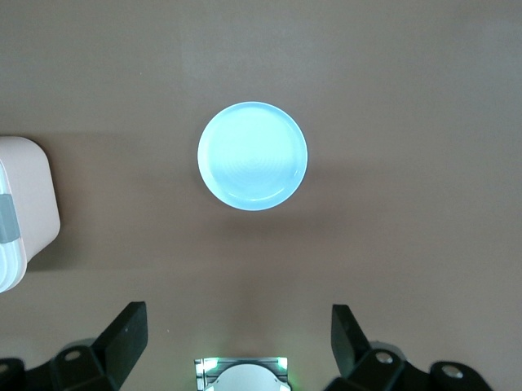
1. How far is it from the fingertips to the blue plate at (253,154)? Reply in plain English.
Straight-line range from the fingertips to the blue plate at (253,154): 40.3 centimeters.
